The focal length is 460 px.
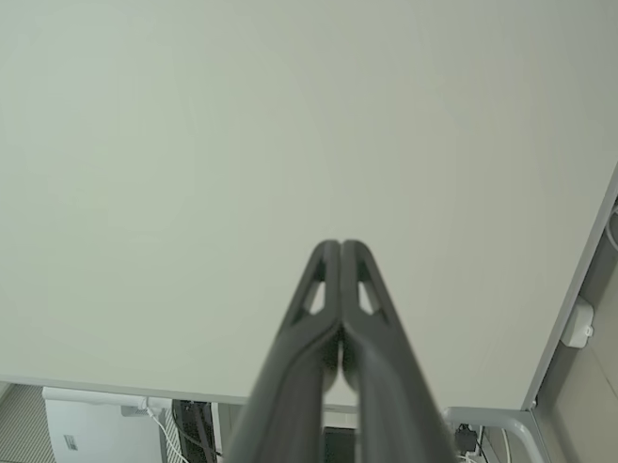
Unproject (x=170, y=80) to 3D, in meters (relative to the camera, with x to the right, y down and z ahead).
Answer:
(-0.200, -0.219, 0.683)

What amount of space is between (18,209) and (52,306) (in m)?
0.208

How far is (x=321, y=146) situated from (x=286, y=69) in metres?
0.124

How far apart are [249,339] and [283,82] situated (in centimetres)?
50.0

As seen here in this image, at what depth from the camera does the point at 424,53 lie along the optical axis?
2.082 ft

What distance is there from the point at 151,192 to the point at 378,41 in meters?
0.431

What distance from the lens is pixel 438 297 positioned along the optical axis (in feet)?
2.736

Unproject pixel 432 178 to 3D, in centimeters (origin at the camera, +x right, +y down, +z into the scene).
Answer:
(19.6, -8.4, 72.3)

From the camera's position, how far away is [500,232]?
2.490ft

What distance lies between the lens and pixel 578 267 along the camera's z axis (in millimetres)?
778

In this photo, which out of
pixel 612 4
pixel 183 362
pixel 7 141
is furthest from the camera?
pixel 183 362

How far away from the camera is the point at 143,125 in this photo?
0.721m

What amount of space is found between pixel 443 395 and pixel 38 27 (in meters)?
0.963

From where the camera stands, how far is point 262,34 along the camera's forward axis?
0.642m

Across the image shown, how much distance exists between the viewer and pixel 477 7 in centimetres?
59.9

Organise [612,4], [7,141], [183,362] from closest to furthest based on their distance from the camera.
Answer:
[612,4], [7,141], [183,362]

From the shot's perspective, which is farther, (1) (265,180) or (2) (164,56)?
(1) (265,180)

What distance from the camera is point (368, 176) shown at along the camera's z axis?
2.396 feet

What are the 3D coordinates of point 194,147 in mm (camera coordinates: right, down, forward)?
(-178, -130, 731)

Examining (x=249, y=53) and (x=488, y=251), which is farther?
(x=488, y=251)

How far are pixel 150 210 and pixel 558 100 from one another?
66.6 cm

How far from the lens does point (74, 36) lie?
2.178 feet

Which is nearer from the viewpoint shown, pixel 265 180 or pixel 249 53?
pixel 249 53
